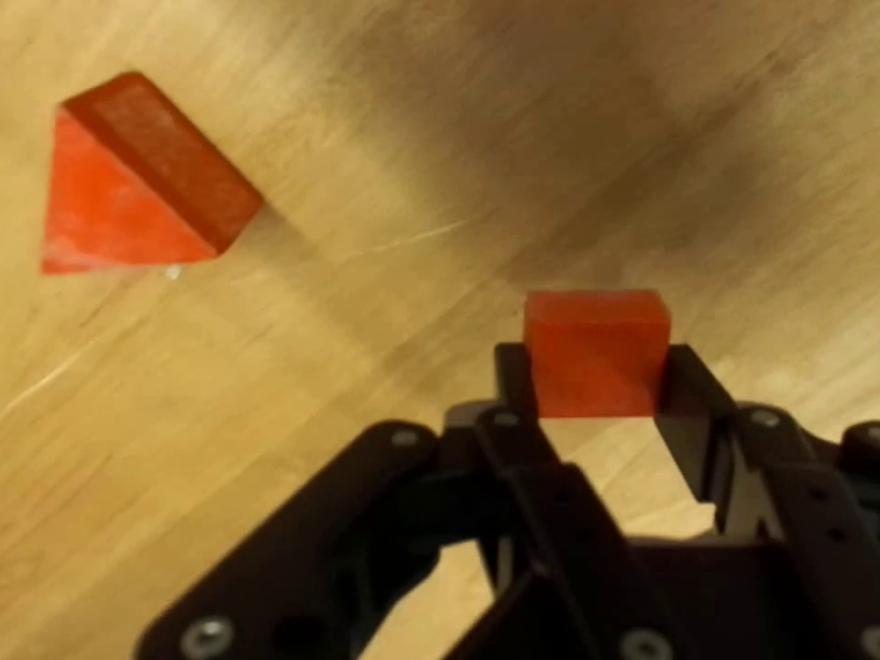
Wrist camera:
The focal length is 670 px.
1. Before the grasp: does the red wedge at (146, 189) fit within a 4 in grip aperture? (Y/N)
Y
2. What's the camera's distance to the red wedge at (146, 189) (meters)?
The red wedge at (146, 189) sits about 0.154 m away.
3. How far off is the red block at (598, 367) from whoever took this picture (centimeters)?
Maybe 16.3 cm.
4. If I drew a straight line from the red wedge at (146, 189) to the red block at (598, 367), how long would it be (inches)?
Somewhere around 4.5 in.
